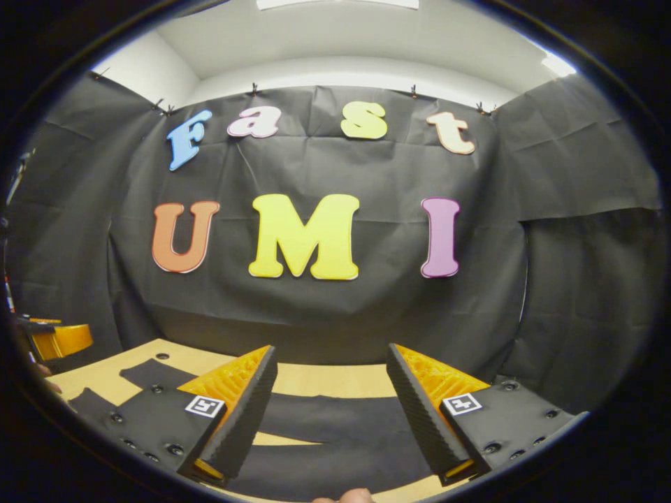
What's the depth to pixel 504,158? 30 inches
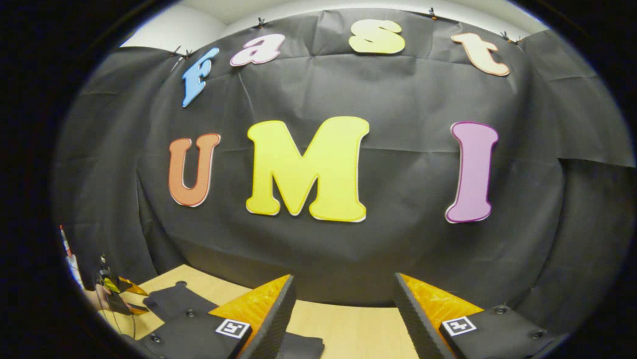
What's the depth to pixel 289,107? 21 inches
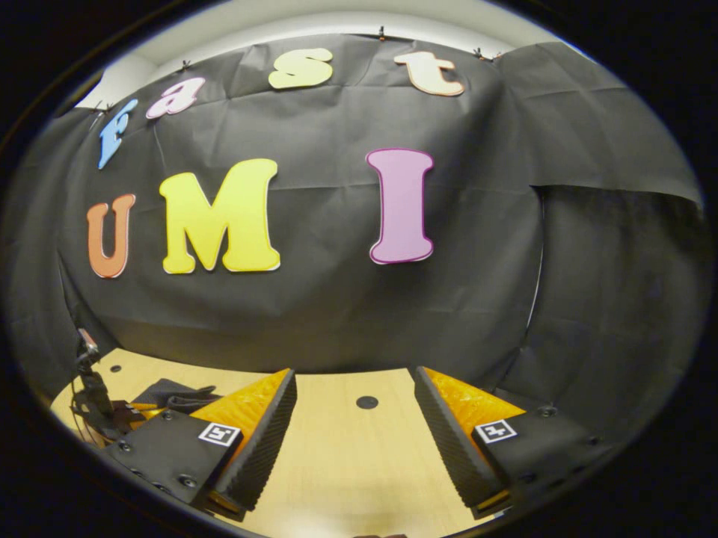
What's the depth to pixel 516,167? 22 inches
